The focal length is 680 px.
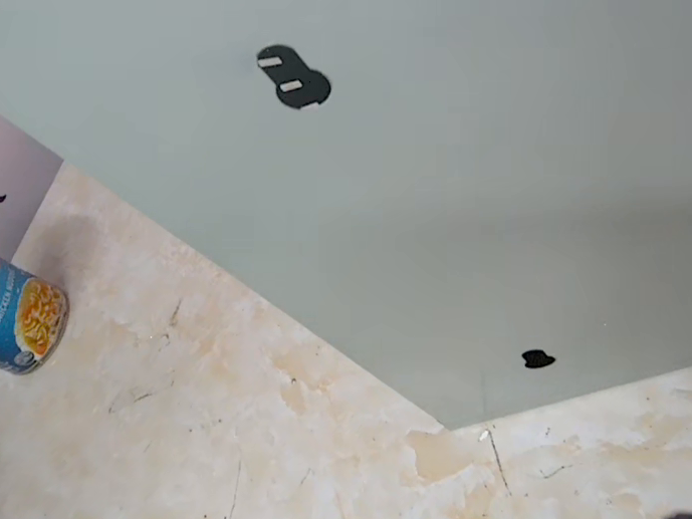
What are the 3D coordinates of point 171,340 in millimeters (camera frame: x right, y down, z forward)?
(-146, 59, 568)

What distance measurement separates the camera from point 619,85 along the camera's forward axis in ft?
0.607

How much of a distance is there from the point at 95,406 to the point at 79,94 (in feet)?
1.512

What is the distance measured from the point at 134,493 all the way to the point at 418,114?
430 millimetres

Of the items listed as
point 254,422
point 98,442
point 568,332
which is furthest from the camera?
point 98,442

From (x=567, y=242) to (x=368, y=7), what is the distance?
0.130 metres

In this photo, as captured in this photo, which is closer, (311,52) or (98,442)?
(311,52)

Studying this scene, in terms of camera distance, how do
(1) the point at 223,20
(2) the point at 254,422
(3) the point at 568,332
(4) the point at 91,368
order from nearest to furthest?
1. (1) the point at 223,20
2. (3) the point at 568,332
3. (2) the point at 254,422
4. (4) the point at 91,368

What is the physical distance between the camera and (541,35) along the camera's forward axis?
168 millimetres

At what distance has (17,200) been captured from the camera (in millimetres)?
812

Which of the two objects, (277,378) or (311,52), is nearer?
(311,52)

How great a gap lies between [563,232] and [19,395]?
0.568 meters

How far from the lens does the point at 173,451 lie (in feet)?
1.709

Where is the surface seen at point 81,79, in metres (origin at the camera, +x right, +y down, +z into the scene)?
(-0.068, -0.044, 0.168)

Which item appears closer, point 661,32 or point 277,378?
point 661,32

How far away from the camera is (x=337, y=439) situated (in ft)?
1.488

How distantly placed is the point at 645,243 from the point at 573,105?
0.288 ft

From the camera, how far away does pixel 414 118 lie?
0.620 ft

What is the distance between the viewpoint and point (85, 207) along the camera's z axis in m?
0.714

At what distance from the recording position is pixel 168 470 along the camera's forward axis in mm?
516

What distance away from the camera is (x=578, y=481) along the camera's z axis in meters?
0.374

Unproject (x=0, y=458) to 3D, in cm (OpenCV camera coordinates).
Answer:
(-31.0, 16.2, 62.1)
